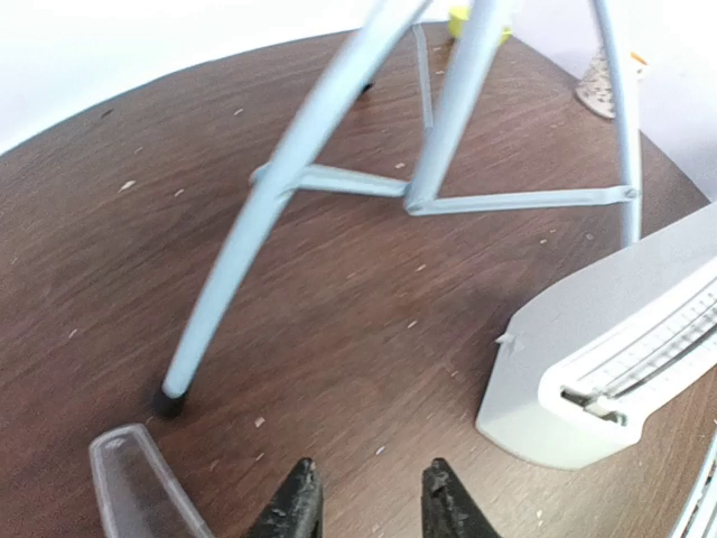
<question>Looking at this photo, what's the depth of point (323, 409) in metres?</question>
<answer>About 0.221 m.</answer>
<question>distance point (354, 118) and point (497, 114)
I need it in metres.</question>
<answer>About 0.192 m.</answer>
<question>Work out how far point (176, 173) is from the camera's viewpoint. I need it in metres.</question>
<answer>About 0.298 m.</answer>
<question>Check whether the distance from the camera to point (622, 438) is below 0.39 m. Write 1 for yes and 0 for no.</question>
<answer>1</answer>
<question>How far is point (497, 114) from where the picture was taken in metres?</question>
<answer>About 0.429 m.</answer>
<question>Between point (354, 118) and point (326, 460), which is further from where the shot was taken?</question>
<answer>Point (354, 118).</answer>
